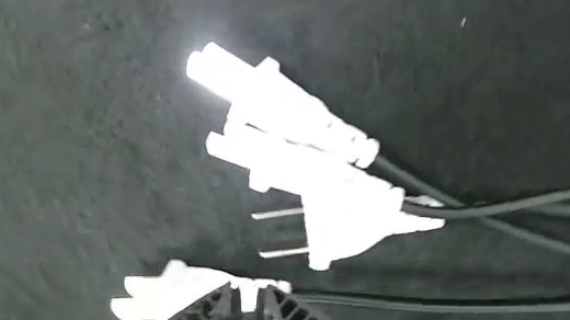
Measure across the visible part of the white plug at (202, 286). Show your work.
Real size ≈ 5.5 cm
Edges: (110, 299), (262, 278)
Apparent size = √((262 − 110)² + (299 − 278)²) = 153 px
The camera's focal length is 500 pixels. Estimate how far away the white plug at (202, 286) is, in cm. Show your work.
Distance from the camera = focal length × real size ÷ apparent size = 500 × 5.5 ÷ 153 = 18.0 cm
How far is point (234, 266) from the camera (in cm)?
16.2
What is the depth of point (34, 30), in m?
0.15
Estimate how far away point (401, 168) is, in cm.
14.3
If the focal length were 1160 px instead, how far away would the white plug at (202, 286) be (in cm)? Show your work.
Distance from the camera = focal length × real size ÷ apparent size = 1160 × 5.5 ÷ 153 = 41.7 cm
